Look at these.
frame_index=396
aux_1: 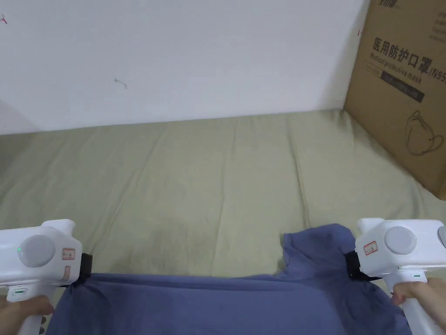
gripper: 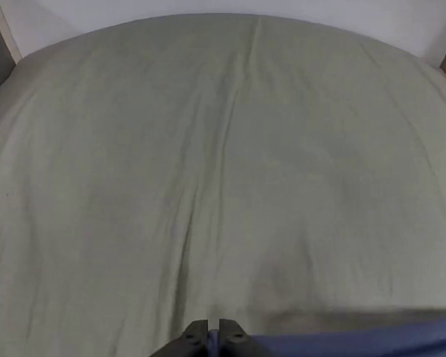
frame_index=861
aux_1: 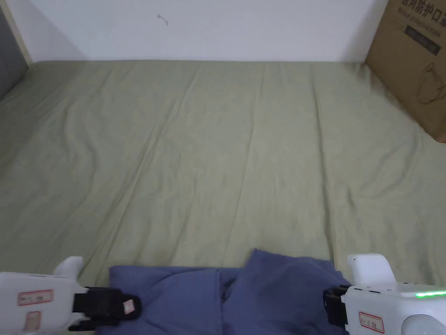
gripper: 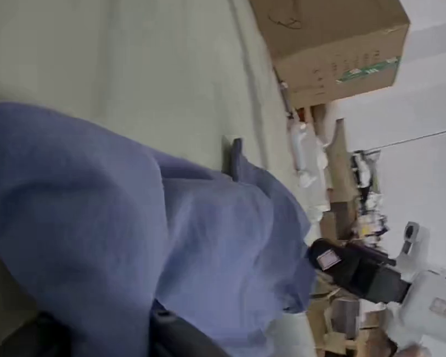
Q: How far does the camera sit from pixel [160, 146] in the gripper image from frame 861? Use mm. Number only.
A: 203
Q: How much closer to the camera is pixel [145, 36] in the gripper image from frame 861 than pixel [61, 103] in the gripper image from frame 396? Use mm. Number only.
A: 90
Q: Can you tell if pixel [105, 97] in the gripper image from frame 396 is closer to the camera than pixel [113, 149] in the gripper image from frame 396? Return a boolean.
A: false
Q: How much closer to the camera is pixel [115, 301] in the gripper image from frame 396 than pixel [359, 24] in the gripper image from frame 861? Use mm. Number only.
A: 722
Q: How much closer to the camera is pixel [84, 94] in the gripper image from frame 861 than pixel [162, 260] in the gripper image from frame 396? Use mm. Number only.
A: 22
